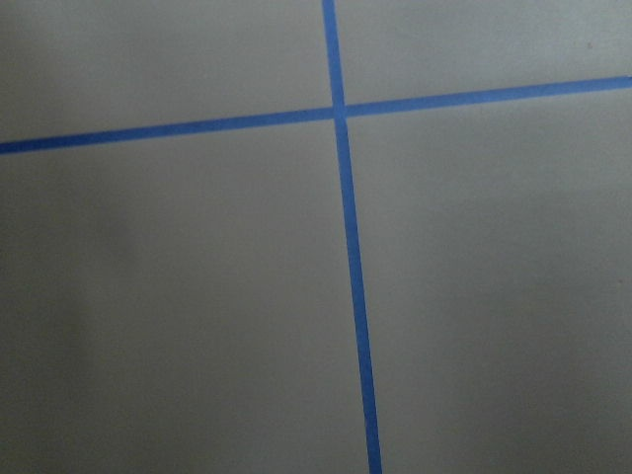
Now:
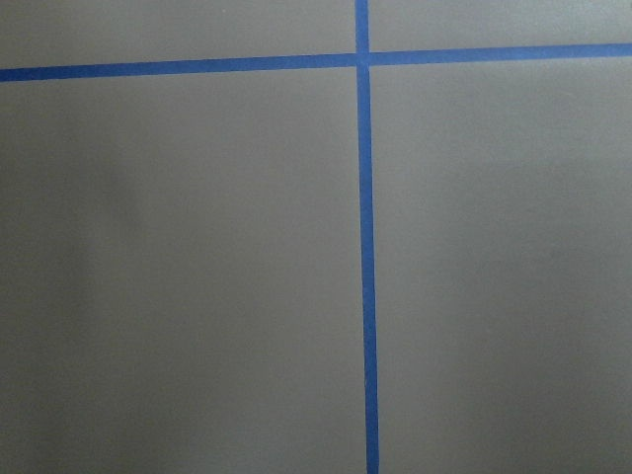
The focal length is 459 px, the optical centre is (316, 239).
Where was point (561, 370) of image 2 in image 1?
[558, 399]
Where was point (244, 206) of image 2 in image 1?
[235, 258]
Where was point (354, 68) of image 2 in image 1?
[331, 121]
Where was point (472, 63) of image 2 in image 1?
[443, 108]
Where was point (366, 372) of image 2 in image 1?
[366, 414]
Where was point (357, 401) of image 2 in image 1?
[359, 444]
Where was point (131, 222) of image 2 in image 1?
[127, 280]
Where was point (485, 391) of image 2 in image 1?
[485, 425]
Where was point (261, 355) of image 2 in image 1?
[260, 403]
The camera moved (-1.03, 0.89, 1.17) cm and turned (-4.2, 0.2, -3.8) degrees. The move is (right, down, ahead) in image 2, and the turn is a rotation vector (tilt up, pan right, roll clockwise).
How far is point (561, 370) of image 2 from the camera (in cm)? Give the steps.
Match in image 1: (558, 399)
Lens distortion: small
Without the rotation = (558, 399) rotated by (4.2, -0.2, 3.8) degrees = (541, 377)
Parallax in x = 541 - 561 = -20 px
Pixels from centre = 541 - 316 = 225 px
Depth = (focal length × move right - pixels from centre × move ahead) / parallax = (459 × (-1.03) - 225 × 1.17) / (-20) = (-472.77 - 263.25) / (-20) = -736.02 / (-20) = 36.8 cm
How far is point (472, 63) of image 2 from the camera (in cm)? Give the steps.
Match in image 1: (443, 108)
Lens distortion: small
Without the rotation = (443, 108) rotated by (4.2, -0.2, 3.8) degrees = (454, 80)
Parallax in x = 454 - 472 = -18 px
Pixels from centre = 454 - 316 = 138 px
Depth = (focal length × move right - pixels from centre × move ahead) / parallax = (459 × (-1.03) - 138 × 1.17) / (-18) = (-472.77 - 161.46) / (-18) = -634.23 / (-18) = 35.2 cm
